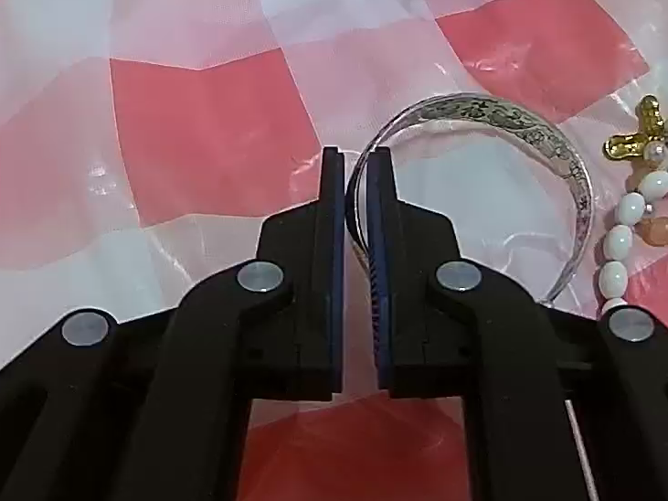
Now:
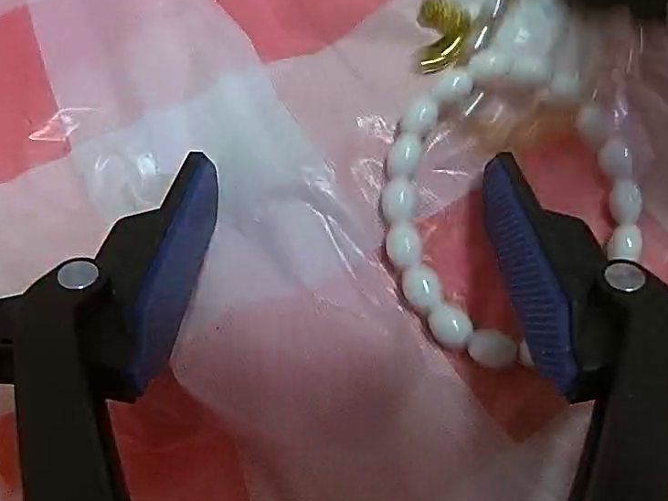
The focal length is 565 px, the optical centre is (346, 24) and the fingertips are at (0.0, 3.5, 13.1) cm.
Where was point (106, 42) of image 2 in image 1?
[364, 96]
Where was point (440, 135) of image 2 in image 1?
[649, 221]
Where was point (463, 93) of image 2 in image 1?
out of view
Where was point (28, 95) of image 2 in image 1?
[290, 136]
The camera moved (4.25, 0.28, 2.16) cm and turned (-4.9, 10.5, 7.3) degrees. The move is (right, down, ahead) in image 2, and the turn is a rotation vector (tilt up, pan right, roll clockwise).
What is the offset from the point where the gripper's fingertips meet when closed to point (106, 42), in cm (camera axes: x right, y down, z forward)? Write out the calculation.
Same point in image 1: (364, 96)
Lens distortion: too large to triangulate
Depth ≈ 14.2 cm
Right of the camera ≈ -6.4 cm
Down from the camera ≈ 0.5 cm
Offset = (right, down, depth) − fingertips = (-6.4, 0.5, 14.2) − (0.0, 3.5, 13.1) = (-6.4, -3.0, 1.1) cm
Would closing now pinch that exact spot? no
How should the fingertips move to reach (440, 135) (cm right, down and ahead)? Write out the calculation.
Same point in image 1: (649, 221)
Lens distortion: too large to triangulate
Depth ≈ 12.7 cm
Right of the camera = (x − centre x) × depth ÷ focal length = (440 − 346) × 12.7 ÷ 565 = 2.1 cm
Down from the camera = (y − centre y) × depth ÷ focal length = (135 − 24) × 12.7 ÷ 565 = 2.5 cm
Offset = (right, down, depth) − fingertips = (2.1, 2.5, 12.7) − (0.0, 3.5, 13.1) = (2.1, -1.0, -0.4) cm
Would closing now pinch that exact spot? maybe
